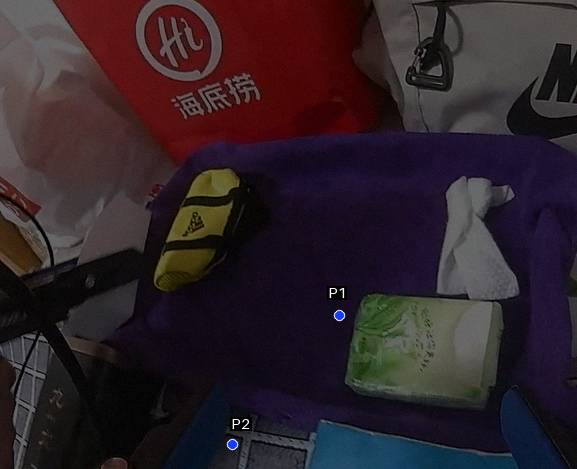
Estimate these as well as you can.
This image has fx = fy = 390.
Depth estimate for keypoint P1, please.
~24.2 cm
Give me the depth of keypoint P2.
~21.9 cm
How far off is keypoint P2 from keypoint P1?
~10.9 cm
